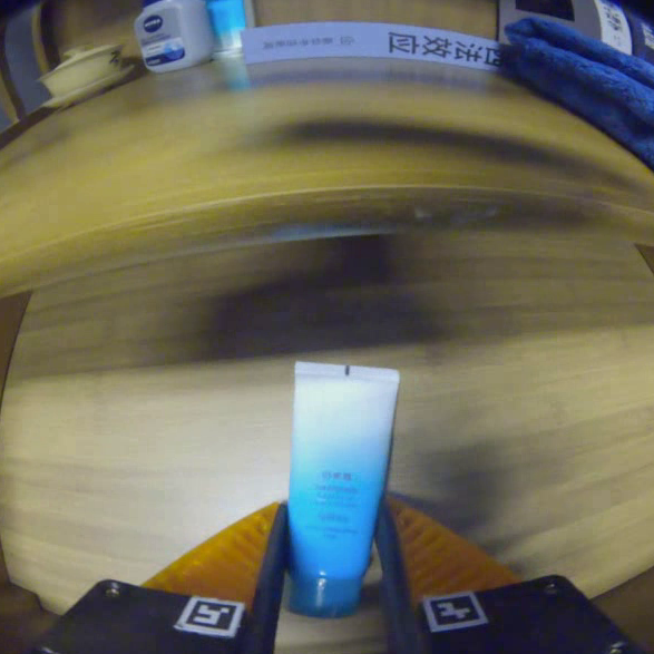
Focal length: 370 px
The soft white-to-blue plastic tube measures 34 millimetres across.
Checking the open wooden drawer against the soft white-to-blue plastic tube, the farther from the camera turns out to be the open wooden drawer.
